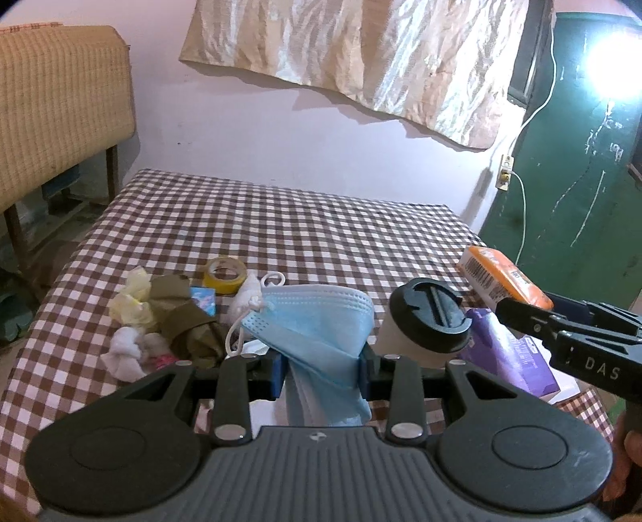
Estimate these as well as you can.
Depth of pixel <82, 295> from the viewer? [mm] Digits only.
266
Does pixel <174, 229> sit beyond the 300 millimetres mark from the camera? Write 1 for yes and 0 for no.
1
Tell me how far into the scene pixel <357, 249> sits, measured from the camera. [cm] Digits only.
50.1
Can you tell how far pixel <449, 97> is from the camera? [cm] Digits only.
88.5
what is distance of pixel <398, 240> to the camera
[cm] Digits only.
56.3
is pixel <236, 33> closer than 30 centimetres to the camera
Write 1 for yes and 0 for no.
0
